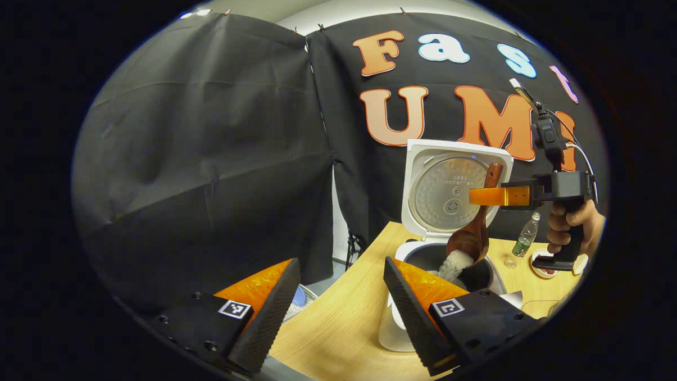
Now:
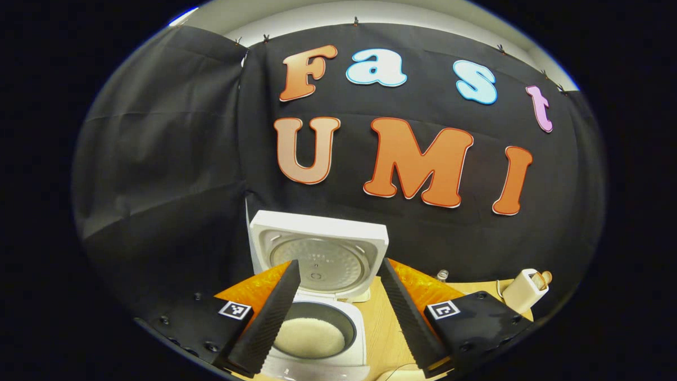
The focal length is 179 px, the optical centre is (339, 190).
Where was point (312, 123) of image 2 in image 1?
[400, 92]
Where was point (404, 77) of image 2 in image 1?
[467, 55]
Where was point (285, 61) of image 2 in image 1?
[355, 44]
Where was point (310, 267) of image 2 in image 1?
[451, 195]
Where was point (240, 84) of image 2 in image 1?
[312, 66]
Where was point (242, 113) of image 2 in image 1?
[323, 89]
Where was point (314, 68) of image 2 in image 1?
[388, 49]
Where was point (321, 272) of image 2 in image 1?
[459, 200]
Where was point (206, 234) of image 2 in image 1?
[296, 203]
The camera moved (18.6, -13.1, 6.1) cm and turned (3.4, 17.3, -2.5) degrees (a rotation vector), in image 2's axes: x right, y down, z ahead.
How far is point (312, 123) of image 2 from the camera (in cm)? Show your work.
Match in image 1: (400, 92)
Lens distortion: too large to triangulate
Depth: about 65.3 cm
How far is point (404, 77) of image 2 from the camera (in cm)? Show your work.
Match in image 1: (467, 55)
Lens distortion: too large to triangulate
Depth: about 47.6 cm
